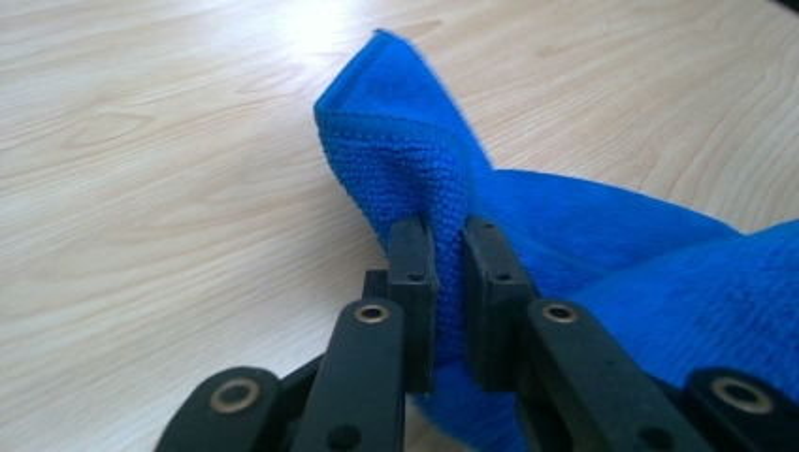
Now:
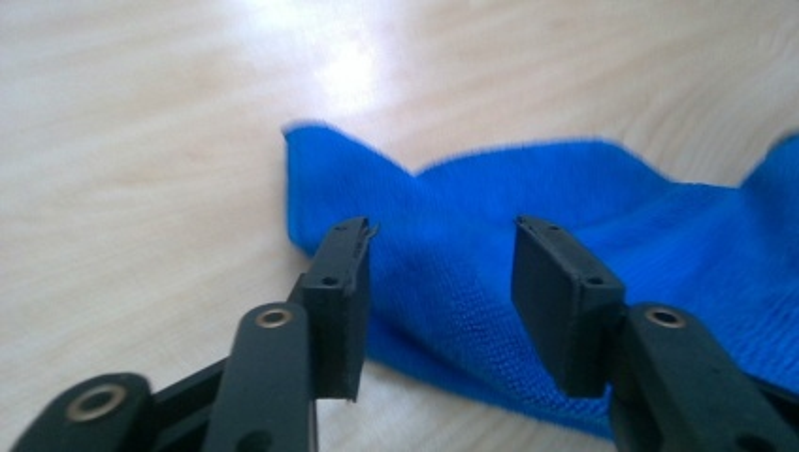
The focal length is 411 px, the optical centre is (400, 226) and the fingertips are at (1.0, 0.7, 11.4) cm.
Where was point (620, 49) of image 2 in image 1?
[620, 85]
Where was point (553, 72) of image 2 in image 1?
[543, 119]
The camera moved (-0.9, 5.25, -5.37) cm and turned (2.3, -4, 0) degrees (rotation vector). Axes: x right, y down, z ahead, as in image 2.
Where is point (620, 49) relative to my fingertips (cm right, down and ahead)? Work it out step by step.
Same point in image 1: (620, 85)
Lens distortion: small
With the camera's turn undone = (620, 85) rotated by (-2.3, 4, 0) degrees = (655, 98)
Disparity in y = 98 − 49 = 49 px
Pixels from centre = 98 − 226 = -128 px
Depth = (focal length × move down − pixels from centre × move ahead) / disparity = (411 × 5.25 − (-128) × (-5.37)) / 49 = (2157.75 − 687.36) / 49 = 1470.39 / 49 = 30.0 cm
Right of the camera ≈ 16.3 cm
Down from the camera ≈ -13.0 cm
Offset = (right, down, depth) − fingertips = (16.3, -13.0, 30.0) − (1.0, 0.7, 11.4) = (15.3, -13.7, 18.6) cm
Between the fingers? no
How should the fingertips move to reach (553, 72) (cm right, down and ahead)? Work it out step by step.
Same point in image 1: (543, 119)
Lens distortion: small
With the camera's turn undone = (543, 119) rotated by (-2.3, 4, 0) degrees = (574, 134)
Disparity in y = 134 − 72 = 62 px
Pixels from centre = 134 − 226 = -92 px
Depth = (focal length × move down − pixels from centre × move ahead) / disparity = (411 × 5.25 − (-92) × (-5.37)) / 62 = (2157.75 − 494.04) / 62 = 1663.71 / 62 = 26.8 cm
Right of the camera = (x − centre x) × depth / focal length = (553 − 400) × 26.8 / 411 = 10.0 cm
Down from the camera = (y − centre y) × depth / focal length = (72 − 226) × 26.8 / 411 = -10.0 cm
Offset = (right, down, depth) − fingertips = (10.0, -10.0, 26.8) − (1.0, 0.7, 11.4) = (9.0, -10.7, 15.4) cm
Between the fingers? no
